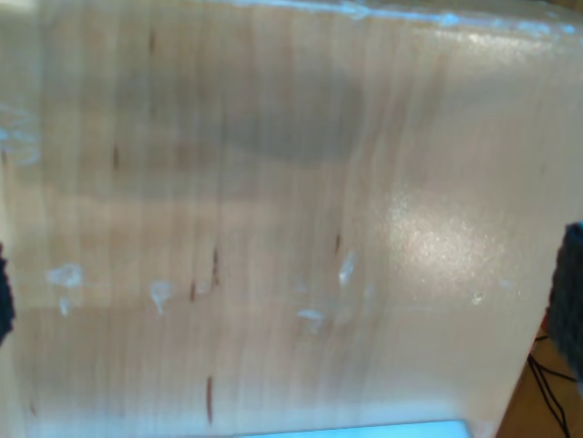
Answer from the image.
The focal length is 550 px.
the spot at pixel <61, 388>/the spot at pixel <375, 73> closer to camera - the spot at pixel <375, 73>
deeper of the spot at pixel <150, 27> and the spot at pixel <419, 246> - the spot at pixel <419, 246>
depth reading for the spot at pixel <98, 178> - 100 mm
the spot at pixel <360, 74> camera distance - 100 mm
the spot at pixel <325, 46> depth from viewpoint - 96 mm
